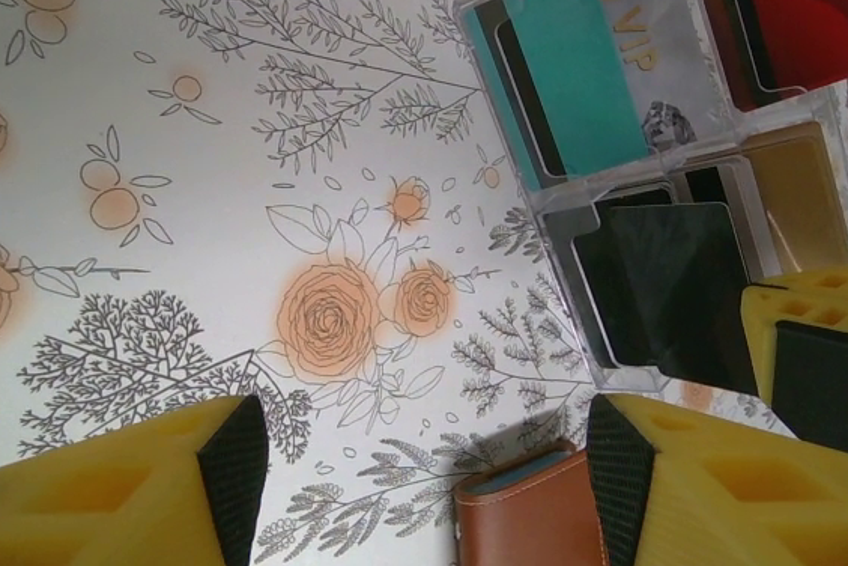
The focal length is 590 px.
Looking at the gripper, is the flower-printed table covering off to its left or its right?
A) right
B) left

B)

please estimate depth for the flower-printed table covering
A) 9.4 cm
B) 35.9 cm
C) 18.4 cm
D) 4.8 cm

C)

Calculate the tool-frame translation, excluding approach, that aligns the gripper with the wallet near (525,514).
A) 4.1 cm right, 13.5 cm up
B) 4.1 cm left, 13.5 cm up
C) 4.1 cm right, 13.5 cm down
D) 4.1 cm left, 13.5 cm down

C)

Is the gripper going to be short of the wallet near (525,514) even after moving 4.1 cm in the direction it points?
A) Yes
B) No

A)

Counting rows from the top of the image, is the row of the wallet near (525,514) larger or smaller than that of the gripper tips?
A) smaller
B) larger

B)

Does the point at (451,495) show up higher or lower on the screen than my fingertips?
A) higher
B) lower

B)

